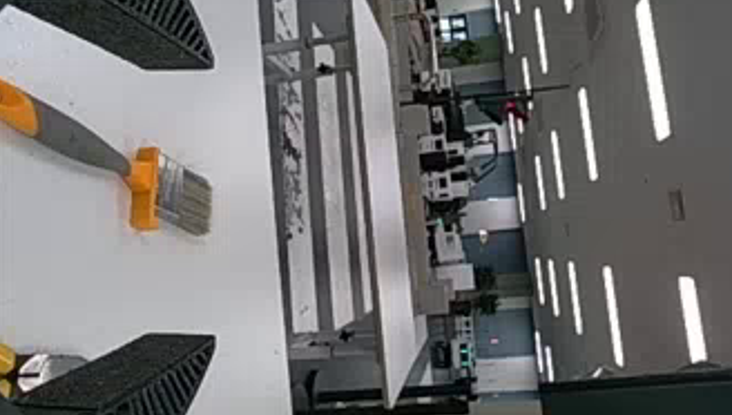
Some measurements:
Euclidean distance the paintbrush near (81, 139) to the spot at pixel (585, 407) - 1.698 meters
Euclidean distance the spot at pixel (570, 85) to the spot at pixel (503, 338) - 5.220 meters
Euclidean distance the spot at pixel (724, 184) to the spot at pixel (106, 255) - 3.854 meters
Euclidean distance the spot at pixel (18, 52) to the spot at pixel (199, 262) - 0.224 meters
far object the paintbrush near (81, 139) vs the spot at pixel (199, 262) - the spot at pixel (199, 262)
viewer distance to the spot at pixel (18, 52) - 0.294 meters
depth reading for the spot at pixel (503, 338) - 9.736 meters
